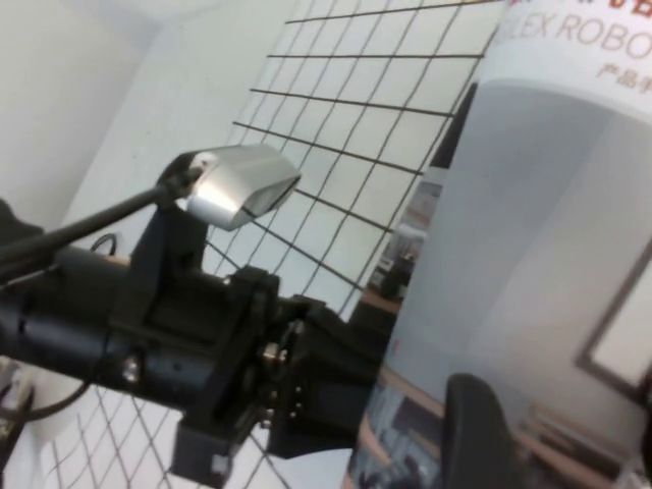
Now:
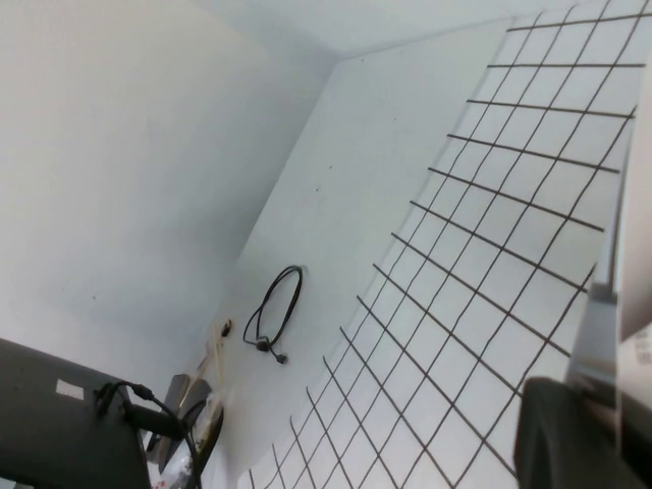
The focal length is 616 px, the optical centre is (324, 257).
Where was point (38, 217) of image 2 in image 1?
out of view
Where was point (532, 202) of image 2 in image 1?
[315, 142]
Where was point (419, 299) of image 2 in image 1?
[219, 245]
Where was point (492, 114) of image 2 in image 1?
[288, 67]
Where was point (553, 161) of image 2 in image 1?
[333, 103]
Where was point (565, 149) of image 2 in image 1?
[343, 92]
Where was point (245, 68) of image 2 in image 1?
[57, 31]
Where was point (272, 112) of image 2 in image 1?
[91, 80]
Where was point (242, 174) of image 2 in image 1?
[60, 146]
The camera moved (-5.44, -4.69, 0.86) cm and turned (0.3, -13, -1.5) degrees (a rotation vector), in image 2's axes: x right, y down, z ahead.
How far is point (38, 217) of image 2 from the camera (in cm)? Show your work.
Same point in image 1: out of view, so can't triangulate
Estimated depth ≈ 129.5 cm
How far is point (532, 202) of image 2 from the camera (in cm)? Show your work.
Same point in image 1: (315, 142)
Lens distortion: small
With the camera's turn undone = (315, 142) rotated by (-0.3, 13, 1.5) degrees = (460, 144)
Parallax in x = 460 − 532 = -72 px
Pixels from centre = 460 − 324 = 136 px
Depth = (focal length × move right − pixels from centre × move ahead) / parallax = (616 × (-5.44) − 136 × 0.86) / (-72) = (-3351.04 − 116.96) / (-72) = -3468 / (-72) = 48.2 cm
